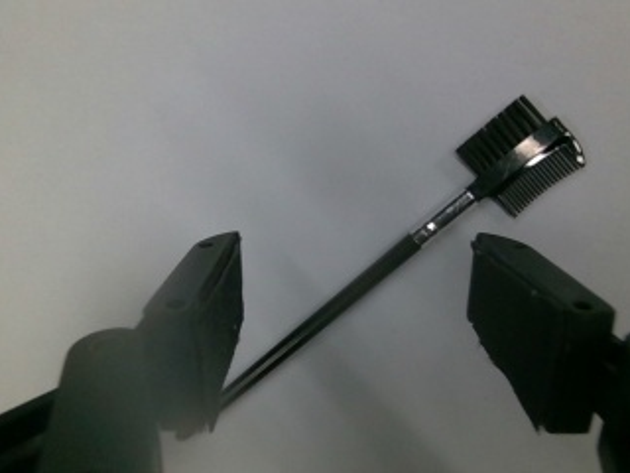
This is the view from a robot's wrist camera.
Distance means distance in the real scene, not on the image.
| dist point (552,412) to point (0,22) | 221 millimeters |
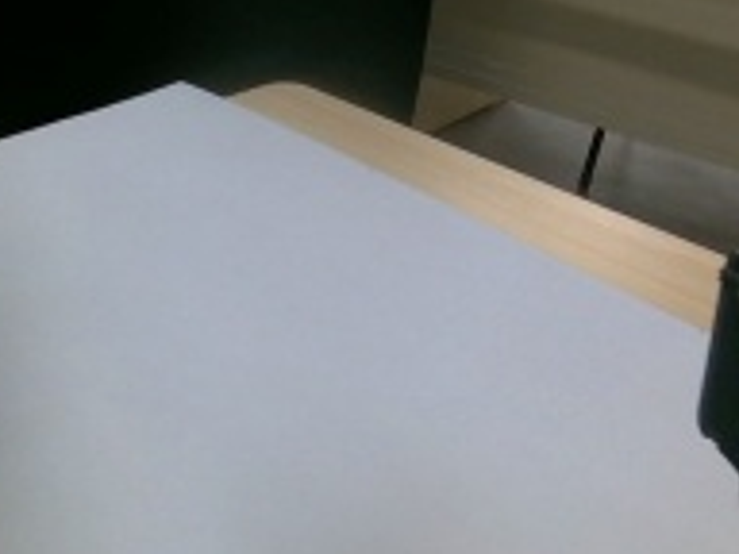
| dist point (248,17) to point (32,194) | 694 millimeters |
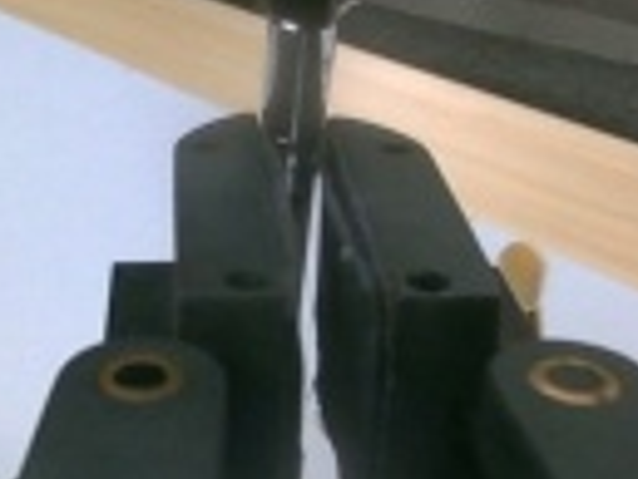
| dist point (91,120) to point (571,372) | 462 millimeters |
